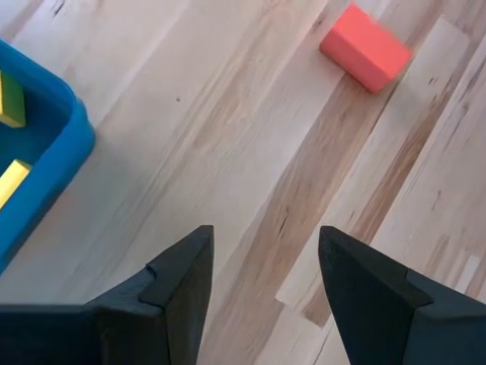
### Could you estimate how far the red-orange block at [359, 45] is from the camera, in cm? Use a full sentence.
The depth of the red-orange block at [359, 45] is 24.2 cm.

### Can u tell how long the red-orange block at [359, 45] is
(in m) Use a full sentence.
In real life, the red-orange block at [359, 45] is about 0.059 m long.

